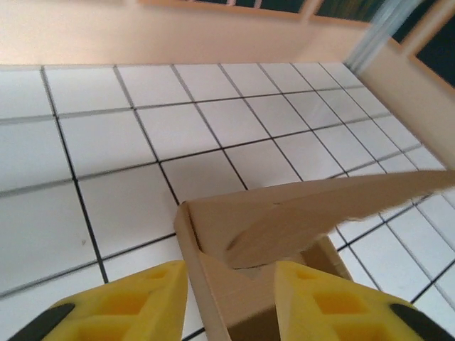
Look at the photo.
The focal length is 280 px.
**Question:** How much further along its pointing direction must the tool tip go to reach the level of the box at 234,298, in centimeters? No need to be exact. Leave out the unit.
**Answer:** 14

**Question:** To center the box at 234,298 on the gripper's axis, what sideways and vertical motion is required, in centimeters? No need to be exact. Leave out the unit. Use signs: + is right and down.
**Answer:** 1, 18

